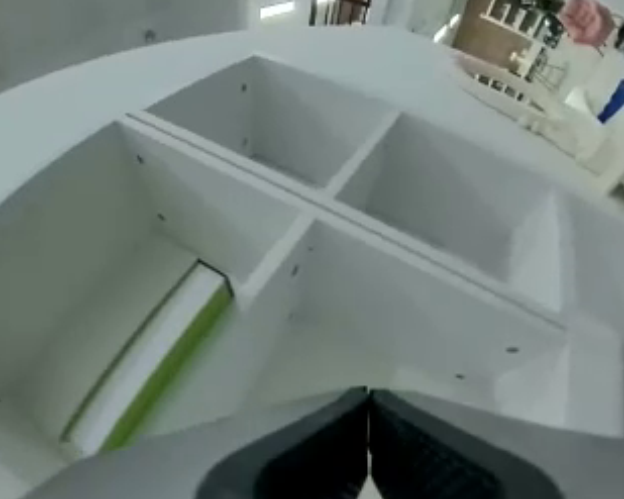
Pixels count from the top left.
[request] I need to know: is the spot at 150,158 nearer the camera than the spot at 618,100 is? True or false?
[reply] true
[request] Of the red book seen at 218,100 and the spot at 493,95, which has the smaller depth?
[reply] red book not visible
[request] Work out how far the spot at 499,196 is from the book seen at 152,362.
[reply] 54.4 cm
